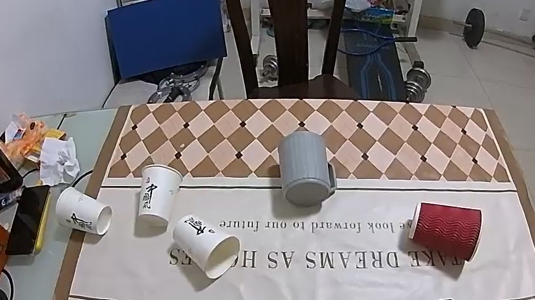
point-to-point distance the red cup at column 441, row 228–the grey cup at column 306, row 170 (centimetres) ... 23.9
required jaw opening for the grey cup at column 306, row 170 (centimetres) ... 8.5
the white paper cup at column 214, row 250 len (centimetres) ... 11.0
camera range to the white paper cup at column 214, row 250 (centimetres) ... 55.8
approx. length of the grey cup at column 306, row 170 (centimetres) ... 13.1
